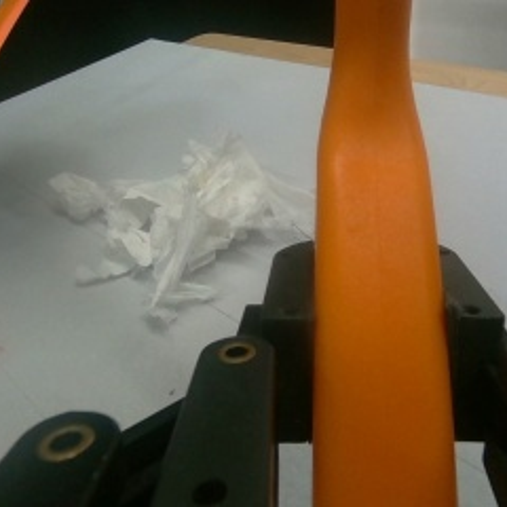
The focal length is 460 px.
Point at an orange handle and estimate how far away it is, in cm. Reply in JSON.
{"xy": [381, 432], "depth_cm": 7.0}
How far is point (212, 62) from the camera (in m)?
0.55
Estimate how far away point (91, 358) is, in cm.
23.7
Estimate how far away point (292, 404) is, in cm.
7.9
